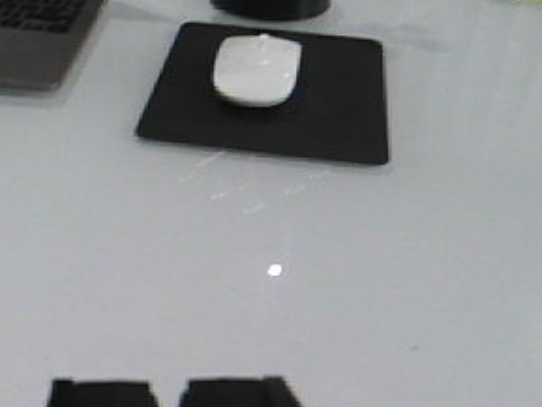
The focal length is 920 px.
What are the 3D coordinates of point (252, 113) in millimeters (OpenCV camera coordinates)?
(-13, -61, 628)

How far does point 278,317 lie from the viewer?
1.476 ft

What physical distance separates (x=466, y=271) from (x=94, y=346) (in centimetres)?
20.2

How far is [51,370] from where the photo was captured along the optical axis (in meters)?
0.40

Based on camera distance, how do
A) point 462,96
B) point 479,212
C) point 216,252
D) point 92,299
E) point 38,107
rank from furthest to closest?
point 462,96 > point 38,107 > point 479,212 > point 216,252 > point 92,299

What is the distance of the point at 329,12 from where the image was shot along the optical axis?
31.88 inches

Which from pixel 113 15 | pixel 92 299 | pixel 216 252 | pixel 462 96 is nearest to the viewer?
pixel 92 299

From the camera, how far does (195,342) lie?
42.8cm

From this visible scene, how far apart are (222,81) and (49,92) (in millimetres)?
120

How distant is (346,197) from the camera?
1.808ft

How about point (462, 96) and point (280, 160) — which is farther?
point (462, 96)

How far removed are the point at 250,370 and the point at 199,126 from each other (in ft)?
0.75

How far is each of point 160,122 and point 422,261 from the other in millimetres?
199

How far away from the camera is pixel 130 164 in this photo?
0.56 m

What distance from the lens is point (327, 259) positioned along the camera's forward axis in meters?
0.50

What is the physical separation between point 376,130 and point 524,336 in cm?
20.6

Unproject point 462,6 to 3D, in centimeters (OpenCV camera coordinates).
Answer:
(16.6, -17.3, 84.4)

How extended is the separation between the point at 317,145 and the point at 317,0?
0.775 ft

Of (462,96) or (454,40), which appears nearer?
(462,96)

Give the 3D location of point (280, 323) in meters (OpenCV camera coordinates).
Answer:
(0.004, 0.058, 0.447)

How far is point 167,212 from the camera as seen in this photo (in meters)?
0.52

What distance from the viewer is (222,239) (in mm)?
502
